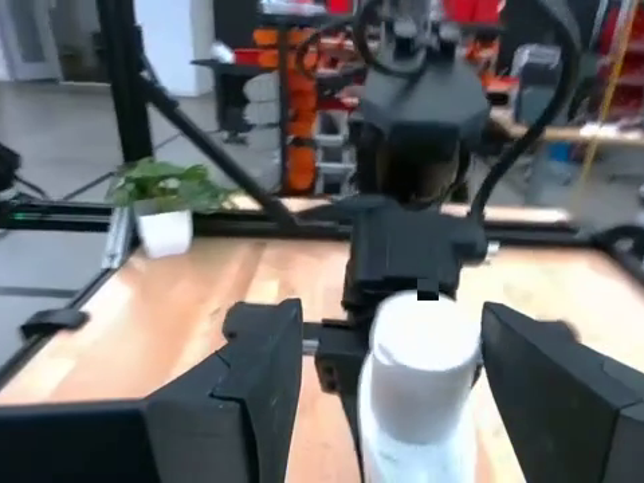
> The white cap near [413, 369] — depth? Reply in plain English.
The white cap near [413, 369] lies at roughly 11.0 centimeters from the camera.
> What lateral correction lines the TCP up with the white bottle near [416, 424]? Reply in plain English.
The lateral offset of the white bottle near [416, 424] from the gripper fingertips is 0.6 centimeters right.
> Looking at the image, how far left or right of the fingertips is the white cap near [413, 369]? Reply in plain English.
To line the gripper up with the white cap near [413, 369], it needs to move 0.5 centimeters right.
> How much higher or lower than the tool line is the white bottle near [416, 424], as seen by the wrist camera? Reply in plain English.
The end-effector-frame vertical offset from the gripper line to the white bottle near [416, 424] comes out to 3.1 centimeters down.
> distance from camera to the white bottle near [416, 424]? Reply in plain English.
The white bottle near [416, 424] is at a depth of 11.8 centimeters.
